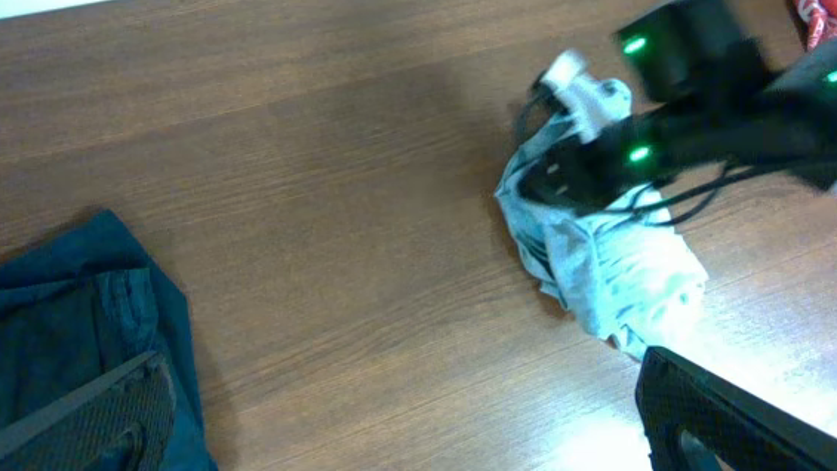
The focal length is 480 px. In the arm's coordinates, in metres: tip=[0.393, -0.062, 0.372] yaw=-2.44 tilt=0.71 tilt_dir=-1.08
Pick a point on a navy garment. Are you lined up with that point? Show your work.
Navy garment: pixel (46, 322)
Going straight down, the gripper lands at: (337, 330)
Gap right in the image ~ -0.232 m
Gap up in the image ~ 0.004 m
Image right, in the arm's axes = (cos(yaw), sin(yaw)) = (cos(-2.44), sin(-2.44)) = (-0.764, -0.645)
Image up, in the arm's axes = (-sin(yaw), cos(yaw)) = (0.645, -0.764)
Move = gap right * image right + gap up * image up = -0.232 * (-0.764, -0.645) + 0.004 * (0.645, -0.764) = (0.180, 0.147) m
Goal = tip + move = (0.393, -0.062) + (0.180, 0.147) = (0.573, 0.085) m
Length of the move = sqrt(0.180**2 + 0.147**2) = 0.232 m
Lined up (within 0.02 m)? 0.232 >= 0.02, so no
